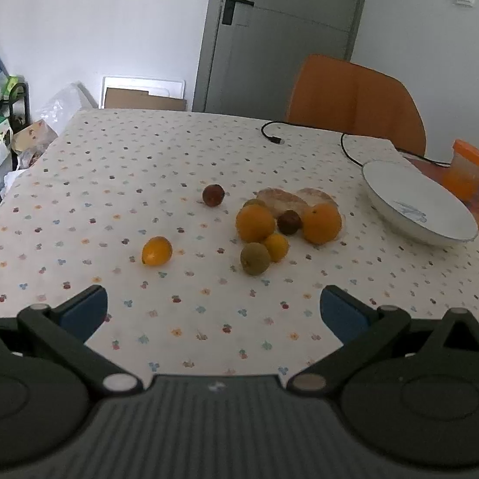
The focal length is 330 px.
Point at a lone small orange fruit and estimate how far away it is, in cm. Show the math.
Pixel: (156, 251)
Opposite edges: (141, 251), (172, 251)
Size in pixels = 172 - 141 = 31 px
Physical size ≈ 2.6 cm
Depth = focal length × physical size / size in pixels = 330 × 2.6 / 31 = 27.7 cm
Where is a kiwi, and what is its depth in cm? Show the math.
Pixel: (255, 258)
Opposite edges: (250, 243), (259, 275)
Size in pixels = √((259 - 250)² + (275 - 243)²) = 33 px
Physical size ≈ 2.8 cm
Depth = focal length × physical size / size in pixels = 330 × 2.8 / 33 = 28.0 cm
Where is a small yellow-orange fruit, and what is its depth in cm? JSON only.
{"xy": [276, 247], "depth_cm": 28.7}
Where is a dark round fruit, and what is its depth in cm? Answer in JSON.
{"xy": [289, 222], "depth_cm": 32.6}
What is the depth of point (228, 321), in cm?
23.3
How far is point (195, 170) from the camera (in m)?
0.41
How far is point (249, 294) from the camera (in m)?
0.26
